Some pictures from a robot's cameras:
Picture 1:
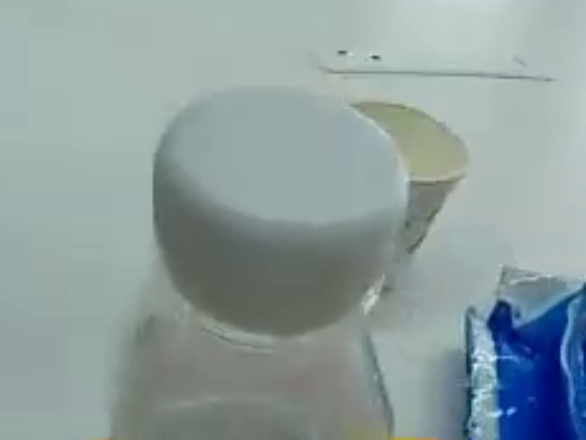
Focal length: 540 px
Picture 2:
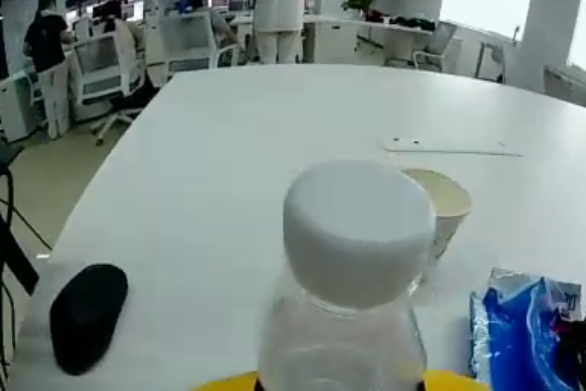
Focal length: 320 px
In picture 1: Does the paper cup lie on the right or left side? Right
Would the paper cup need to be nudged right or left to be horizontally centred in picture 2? Left
